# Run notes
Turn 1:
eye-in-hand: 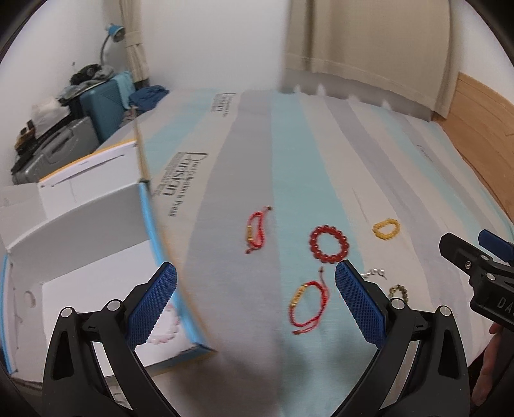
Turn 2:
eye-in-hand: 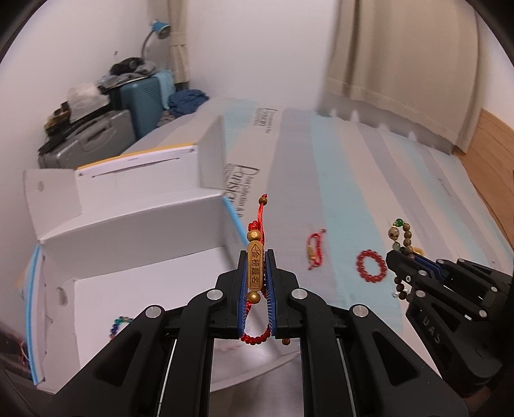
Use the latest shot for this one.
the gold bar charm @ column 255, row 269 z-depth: 104 mm
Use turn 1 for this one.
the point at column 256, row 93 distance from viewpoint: 927 mm
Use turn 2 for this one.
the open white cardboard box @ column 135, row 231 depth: 251 mm
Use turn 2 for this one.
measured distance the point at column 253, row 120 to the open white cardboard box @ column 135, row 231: 806 mm
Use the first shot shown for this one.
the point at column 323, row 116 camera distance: 780 mm
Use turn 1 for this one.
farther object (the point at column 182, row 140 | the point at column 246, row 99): the point at column 246, row 99
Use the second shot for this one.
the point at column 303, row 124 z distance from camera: 892 mm
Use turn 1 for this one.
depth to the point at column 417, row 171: 540 mm
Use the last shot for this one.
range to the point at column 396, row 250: 141 mm
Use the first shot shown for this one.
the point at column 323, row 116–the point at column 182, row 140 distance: 607 mm
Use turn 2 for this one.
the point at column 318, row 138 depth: 808 mm
